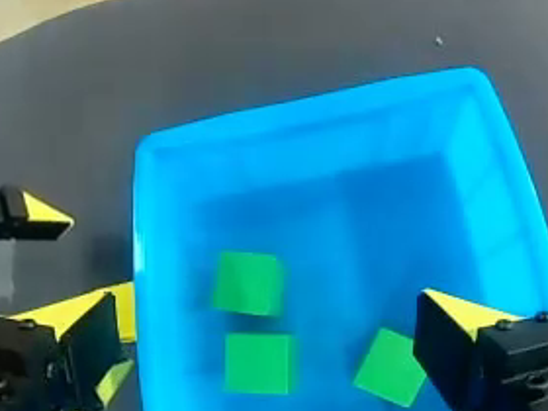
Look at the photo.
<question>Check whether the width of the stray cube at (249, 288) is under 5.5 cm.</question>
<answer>Yes.</answer>
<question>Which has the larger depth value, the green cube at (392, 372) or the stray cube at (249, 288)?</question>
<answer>The stray cube.</answer>
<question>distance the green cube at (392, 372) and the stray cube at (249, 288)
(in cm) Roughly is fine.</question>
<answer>8 cm.</answer>
